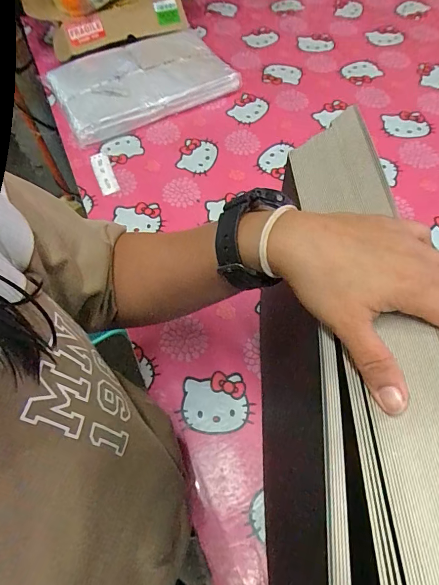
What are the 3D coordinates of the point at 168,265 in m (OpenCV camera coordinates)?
(-0.039, -0.021, 0.299)

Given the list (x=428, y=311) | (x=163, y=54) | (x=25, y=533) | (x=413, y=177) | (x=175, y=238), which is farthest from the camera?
(x=163, y=54)

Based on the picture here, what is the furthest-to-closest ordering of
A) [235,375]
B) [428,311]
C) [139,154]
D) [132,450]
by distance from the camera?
1. [139,154]
2. [235,375]
3. [132,450]
4. [428,311]

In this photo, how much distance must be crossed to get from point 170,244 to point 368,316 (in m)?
0.163

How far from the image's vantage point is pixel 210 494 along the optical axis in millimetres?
423

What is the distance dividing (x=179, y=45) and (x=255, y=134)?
0.299 m

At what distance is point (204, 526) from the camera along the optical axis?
0.409m

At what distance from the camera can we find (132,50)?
0.806m

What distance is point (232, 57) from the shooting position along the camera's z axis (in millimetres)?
835

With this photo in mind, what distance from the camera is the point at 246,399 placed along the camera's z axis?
47.2 cm

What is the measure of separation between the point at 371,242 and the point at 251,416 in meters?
0.297

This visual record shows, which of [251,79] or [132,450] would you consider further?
[251,79]

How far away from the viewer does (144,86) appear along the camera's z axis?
74.8cm

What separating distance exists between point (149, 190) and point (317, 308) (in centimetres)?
50.4

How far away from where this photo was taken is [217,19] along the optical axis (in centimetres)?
94.8

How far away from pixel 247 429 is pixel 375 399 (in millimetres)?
266

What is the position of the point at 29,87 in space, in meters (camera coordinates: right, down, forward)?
(-0.445, -0.482, 0.911)

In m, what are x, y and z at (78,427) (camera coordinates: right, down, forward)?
(-0.080, 0.077, 0.221)

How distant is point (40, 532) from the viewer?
0.641ft

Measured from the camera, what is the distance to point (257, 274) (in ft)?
0.820

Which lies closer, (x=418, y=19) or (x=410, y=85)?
(x=410, y=85)

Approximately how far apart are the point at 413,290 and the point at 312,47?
81.1 centimetres
